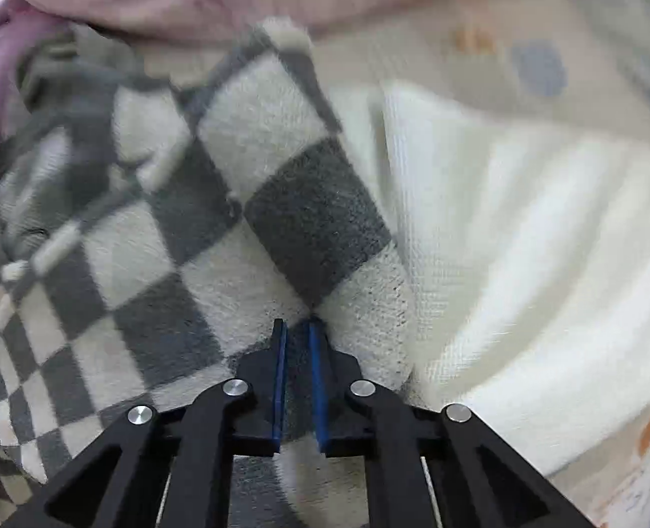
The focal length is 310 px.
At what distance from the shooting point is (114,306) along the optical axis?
0.135 meters

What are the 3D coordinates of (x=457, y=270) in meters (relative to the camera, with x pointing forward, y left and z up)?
(0.125, -0.057, -0.003)

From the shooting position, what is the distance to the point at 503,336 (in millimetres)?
121

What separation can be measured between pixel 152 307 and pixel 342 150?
0.113m

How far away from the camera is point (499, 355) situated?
12.1 cm

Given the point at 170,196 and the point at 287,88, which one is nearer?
the point at 287,88

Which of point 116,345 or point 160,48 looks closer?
point 116,345

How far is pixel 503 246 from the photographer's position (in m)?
0.126

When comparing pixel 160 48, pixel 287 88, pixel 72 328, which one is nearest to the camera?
pixel 287 88

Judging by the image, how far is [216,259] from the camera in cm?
13.4

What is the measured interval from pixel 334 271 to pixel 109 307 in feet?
0.404

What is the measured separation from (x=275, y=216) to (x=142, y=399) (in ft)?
0.372

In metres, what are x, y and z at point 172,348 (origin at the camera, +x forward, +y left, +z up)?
(0.129, 0.070, -0.040)

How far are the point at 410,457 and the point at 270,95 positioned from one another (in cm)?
12.7

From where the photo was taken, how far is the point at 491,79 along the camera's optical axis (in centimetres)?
17.4

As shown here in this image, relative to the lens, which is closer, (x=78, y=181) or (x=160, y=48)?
(x=78, y=181)

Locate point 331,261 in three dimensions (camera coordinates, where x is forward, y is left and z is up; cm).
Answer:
(11.0, -0.2, 0.1)

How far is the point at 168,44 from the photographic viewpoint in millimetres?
211

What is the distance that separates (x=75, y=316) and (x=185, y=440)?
0.144 m

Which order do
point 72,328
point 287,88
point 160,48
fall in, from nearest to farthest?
point 287,88 < point 72,328 < point 160,48

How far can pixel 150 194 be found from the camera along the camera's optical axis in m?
0.144

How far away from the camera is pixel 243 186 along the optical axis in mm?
122

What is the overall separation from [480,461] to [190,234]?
5.56 inches
